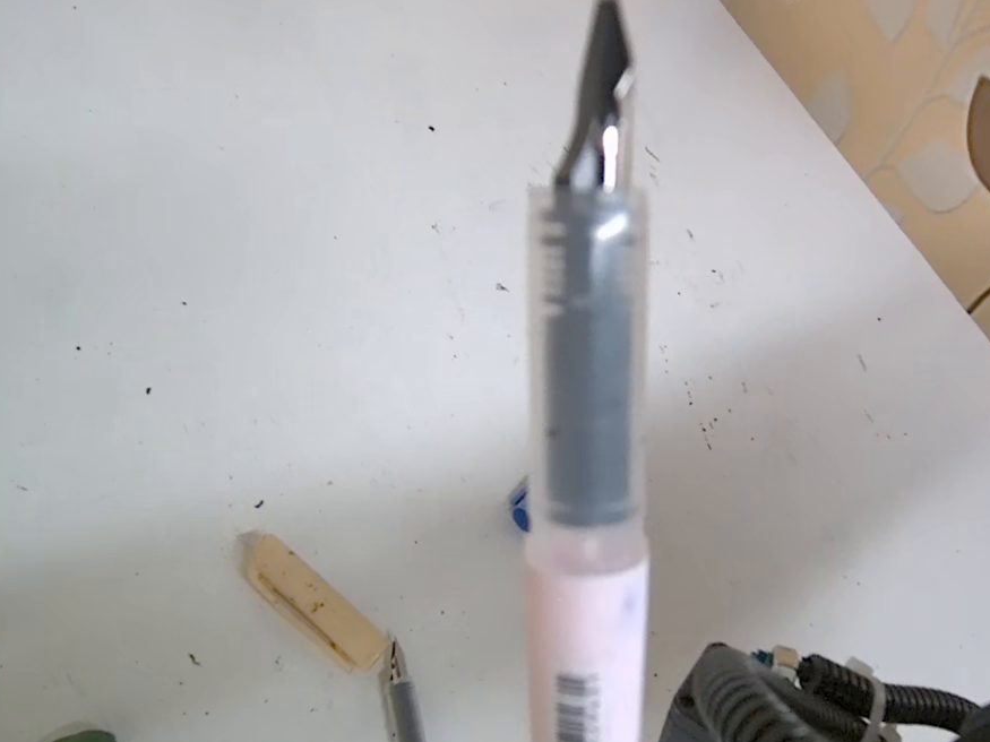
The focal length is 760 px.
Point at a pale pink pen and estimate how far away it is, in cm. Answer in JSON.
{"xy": [583, 219], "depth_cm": 5.9}
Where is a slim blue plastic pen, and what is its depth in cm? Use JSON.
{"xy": [402, 715], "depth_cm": 26.6}
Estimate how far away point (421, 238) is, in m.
0.386
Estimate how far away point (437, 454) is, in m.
0.329
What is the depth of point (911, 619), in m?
0.415
